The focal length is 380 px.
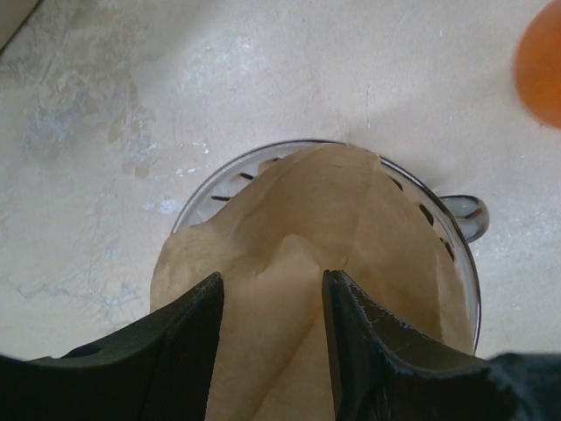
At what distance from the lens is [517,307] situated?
27.5cm

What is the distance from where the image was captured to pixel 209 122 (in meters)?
0.298

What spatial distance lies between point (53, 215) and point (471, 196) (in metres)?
0.349

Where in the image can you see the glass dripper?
(223, 180)

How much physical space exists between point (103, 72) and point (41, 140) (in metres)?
0.085

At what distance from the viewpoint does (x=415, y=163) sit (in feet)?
0.889

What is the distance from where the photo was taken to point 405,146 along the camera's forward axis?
0.270 metres

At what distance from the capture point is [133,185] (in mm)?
323

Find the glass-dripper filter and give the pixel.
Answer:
[334,220]

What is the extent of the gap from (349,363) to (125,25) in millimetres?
306

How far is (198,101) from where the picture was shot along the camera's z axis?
0.296 metres

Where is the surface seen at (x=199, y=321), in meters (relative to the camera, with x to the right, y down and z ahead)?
(-0.022, 0.030, 0.104)

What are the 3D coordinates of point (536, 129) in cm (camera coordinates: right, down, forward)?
(17.7, -5.6, 24.9)

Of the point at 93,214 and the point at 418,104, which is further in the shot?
the point at 93,214

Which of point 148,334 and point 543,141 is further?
point 543,141

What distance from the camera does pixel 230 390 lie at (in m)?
0.130

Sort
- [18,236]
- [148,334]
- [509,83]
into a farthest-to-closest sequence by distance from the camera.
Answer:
1. [18,236]
2. [509,83]
3. [148,334]

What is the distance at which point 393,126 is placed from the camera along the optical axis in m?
0.269

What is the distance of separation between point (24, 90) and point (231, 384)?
1.056ft
